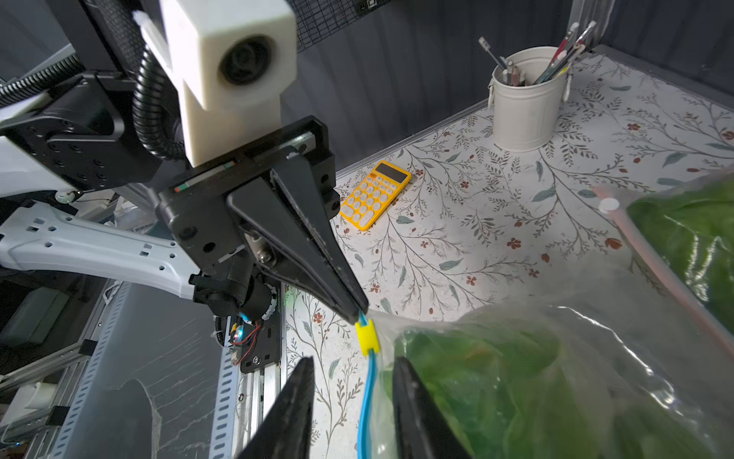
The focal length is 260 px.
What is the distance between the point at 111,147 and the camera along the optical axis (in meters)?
0.160

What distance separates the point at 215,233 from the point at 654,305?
16.62 inches

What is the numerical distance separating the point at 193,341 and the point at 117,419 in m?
0.171

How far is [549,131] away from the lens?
412mm

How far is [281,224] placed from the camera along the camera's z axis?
4.81 inches

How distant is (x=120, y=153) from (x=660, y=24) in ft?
2.449

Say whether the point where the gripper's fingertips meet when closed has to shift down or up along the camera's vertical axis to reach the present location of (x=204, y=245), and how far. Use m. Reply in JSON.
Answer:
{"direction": "up", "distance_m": 0.041}

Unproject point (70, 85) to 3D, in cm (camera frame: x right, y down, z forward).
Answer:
(-16.8, -7.7, 15.1)

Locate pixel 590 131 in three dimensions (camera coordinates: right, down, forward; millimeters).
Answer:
(373, -139, 407)

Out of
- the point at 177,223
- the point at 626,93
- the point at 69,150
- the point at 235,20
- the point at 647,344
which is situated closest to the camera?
the point at 235,20

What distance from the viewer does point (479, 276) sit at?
0.358m

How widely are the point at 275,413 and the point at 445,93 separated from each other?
644 mm

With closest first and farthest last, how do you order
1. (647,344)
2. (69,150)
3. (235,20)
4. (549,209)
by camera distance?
(235,20) < (69,150) < (647,344) < (549,209)

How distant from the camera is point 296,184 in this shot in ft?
0.427

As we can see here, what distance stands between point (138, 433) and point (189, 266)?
1.049ft

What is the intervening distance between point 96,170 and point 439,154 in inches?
19.14

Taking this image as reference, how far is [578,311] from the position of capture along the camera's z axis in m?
0.296

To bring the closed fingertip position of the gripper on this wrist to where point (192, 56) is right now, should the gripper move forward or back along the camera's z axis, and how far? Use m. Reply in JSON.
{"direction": "back", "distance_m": 0.027}

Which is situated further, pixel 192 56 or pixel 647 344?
pixel 647 344

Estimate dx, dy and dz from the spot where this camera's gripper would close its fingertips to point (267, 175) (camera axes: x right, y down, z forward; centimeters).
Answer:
(-4.6, -7.4, 3.7)

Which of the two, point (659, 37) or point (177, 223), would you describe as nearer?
point (177, 223)

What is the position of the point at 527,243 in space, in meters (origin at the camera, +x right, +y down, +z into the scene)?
(0.238, 0.023, 0.356)

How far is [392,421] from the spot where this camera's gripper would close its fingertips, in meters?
0.057

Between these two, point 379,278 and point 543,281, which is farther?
point 379,278

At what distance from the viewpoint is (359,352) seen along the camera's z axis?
363 millimetres

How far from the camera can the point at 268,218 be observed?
0.122 metres

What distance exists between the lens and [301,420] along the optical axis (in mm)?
74
